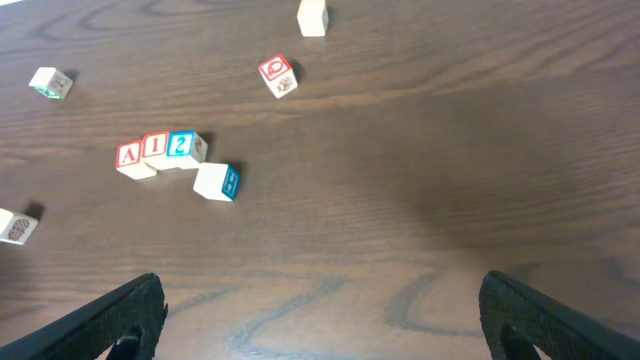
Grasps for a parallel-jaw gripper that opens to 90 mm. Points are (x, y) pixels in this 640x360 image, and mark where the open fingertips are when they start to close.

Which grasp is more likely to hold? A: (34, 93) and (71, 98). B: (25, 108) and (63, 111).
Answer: A

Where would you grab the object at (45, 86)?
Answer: [[47, 110], [74, 67]]

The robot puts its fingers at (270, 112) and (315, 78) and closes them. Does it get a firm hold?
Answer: No

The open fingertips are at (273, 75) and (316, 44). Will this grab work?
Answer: No

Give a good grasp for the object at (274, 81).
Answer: [[261, 92], [299, 70]]

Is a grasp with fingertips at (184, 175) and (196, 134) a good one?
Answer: Yes

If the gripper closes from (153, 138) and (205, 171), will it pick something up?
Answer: Yes

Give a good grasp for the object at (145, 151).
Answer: [[150, 132], [153, 189]]

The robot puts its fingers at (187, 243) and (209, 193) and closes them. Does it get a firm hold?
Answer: No

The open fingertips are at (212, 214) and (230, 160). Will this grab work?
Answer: Yes

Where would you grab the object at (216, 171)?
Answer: [[211, 213], [230, 161]]

